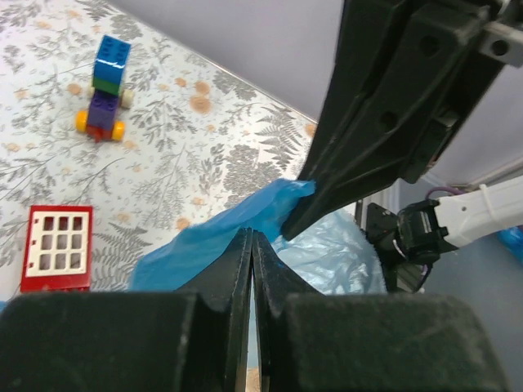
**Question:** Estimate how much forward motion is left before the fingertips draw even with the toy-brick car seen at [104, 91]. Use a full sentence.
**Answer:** The fingertips would come level with the toy-brick car seen at [104, 91] after a forward move of 28.2cm.

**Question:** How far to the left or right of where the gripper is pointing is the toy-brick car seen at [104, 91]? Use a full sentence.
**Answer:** I need to move sideways to line up with the toy-brick car seen at [104, 91], and the move is 19.2cm to the left.

